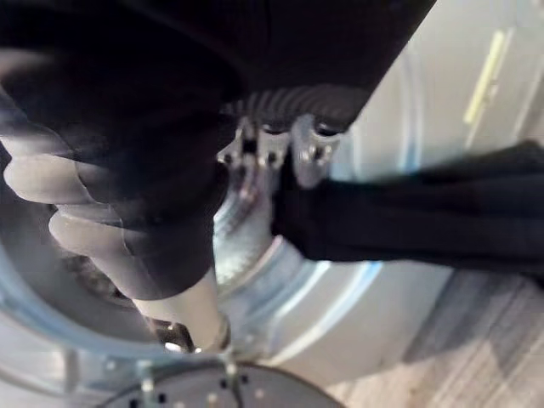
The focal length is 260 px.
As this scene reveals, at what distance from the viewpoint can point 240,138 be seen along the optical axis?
0.14m

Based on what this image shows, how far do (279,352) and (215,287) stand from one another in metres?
0.24

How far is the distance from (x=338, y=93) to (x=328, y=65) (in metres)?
0.01

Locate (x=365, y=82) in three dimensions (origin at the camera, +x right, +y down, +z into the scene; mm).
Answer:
(29, -38, 73)

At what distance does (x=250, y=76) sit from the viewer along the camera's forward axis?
6.3 cm

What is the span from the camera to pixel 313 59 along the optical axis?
62 millimetres

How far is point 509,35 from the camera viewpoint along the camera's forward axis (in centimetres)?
18.9

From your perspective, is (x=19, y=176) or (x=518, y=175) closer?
(x=19, y=176)

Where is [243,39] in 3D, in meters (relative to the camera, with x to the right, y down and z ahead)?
(-0.004, -0.036, 0.052)

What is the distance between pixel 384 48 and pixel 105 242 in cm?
8.3

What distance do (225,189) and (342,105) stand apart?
0.05 metres

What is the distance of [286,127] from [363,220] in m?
0.11

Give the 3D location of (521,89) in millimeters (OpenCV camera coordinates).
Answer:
(215, -104, 209)

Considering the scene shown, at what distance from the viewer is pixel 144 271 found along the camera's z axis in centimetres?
7.1

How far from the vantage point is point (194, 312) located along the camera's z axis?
3.69 inches

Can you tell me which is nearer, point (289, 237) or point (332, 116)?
point (332, 116)

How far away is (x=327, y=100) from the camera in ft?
0.27

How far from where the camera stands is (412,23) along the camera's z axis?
0.06 meters

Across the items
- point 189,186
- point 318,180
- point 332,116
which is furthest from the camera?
point 318,180

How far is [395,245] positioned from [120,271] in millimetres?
197

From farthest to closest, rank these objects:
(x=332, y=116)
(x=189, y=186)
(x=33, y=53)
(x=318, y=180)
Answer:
(x=318, y=180), (x=332, y=116), (x=189, y=186), (x=33, y=53)

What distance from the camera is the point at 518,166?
0.685 feet

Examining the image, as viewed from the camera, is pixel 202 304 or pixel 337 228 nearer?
pixel 202 304
